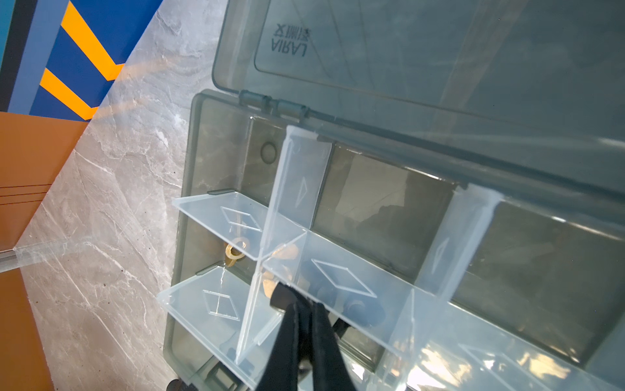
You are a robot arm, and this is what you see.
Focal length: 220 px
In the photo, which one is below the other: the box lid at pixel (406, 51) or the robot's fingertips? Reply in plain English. In the photo, the robot's fingertips are below the box lid at pixel (406, 51).
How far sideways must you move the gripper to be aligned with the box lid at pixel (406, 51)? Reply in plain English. To line the gripper up with the box lid at pixel (406, 51), it needs to move 0.056 m to the right.
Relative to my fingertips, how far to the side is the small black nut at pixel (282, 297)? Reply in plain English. Lining my fingers up with the small black nut at pixel (282, 297) takes a sideways move of 0.010 m to the left.
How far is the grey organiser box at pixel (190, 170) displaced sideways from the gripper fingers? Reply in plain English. The sideways correction needed to align the end effector with the grey organiser box at pixel (190, 170) is 0.072 m to the left.
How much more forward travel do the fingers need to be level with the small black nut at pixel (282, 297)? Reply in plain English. Moving straight along its axis, the tool tip reaches the level of the small black nut at pixel (282, 297) after 0.010 m.
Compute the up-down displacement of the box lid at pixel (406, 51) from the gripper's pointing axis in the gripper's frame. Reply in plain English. From the hand camera's perspective, the box lid at pixel (406, 51) is offset from the gripper centerline by 0.097 m up.
